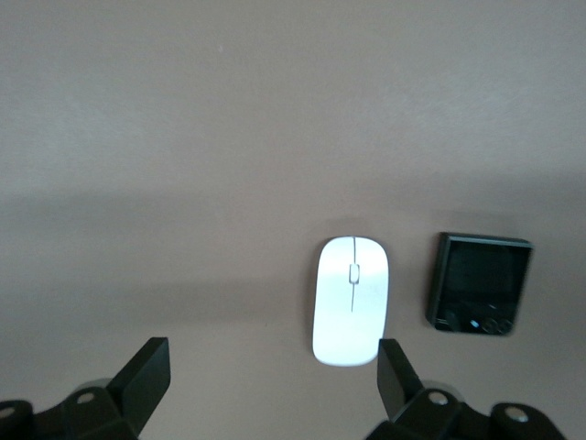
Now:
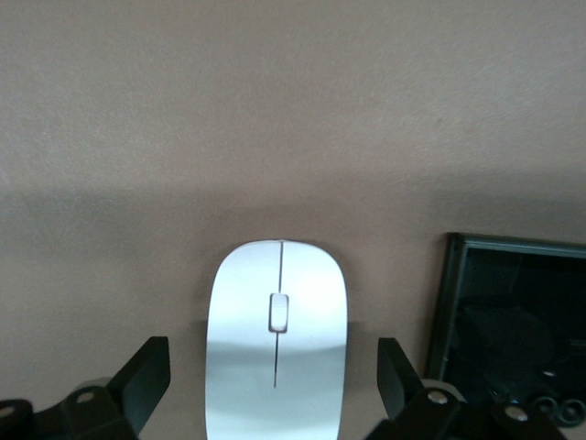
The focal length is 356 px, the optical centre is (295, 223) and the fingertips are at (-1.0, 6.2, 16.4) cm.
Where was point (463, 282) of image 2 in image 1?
[447, 261]
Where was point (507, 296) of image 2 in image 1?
[471, 268]
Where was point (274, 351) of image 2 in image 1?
[352, 293]
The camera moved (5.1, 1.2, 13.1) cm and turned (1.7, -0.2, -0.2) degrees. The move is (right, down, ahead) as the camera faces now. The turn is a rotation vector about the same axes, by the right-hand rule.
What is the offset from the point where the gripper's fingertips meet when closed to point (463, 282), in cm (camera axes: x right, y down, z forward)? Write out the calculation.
Same point in image 1: (447, 261)
Lens distortion: small, but the parallax is too slight for a reliable depth
Depth ≈ 14.9 cm
Right of the camera = (x - centre x) * depth / focal length = (463 - 295) * 14.9 / 356 = 7.0 cm
Down from the camera = (y - centre y) * depth / focal length = (282 - 223) * 14.9 / 356 = 2.5 cm
From the fingertips = (right, down, depth) - fingertips = (7.0, 2.5, 14.9) - (-1.0, 6.2, 16.4) = (8.0, -3.7, -1.5) cm
If I closed now, would that point be between the fingertips? no
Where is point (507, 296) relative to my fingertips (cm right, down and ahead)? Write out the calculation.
Same point in image 1: (471, 268)
Lens distortion: small
Without the rotation = (471, 268) rotated by (-1.7, 0.2, 0.2) degrees = (473, 279)
Disparity in x = 473 - 507 = -34 px
Pixels from centre = 473 - 295 = 178 px
Depth = (focal length * move right - pixels from centre * move ahead) / disparity = (356 * 5.1 - 178 * 13.1) / (-34) = (1815.6 - 2331.8) / (-34) = -516.2 / (-34) = 15.2 cm
Right of the camera = (x - centre x) * depth / focal length = (507 - 295) * 15.2 / 356 = 9.1 cm
Down from the camera = (y - centre y) * depth / focal length = (296 - 223) * 15.2 / 356 = 3.1 cm
From the fingertips = (right, down, depth) - fingertips = (9.1, 3.1, 15.2) - (-1.0, 6.2, 16.4) = (10.1, -3.1, -1.2) cm
If I closed now, would that point be between the fingertips? no
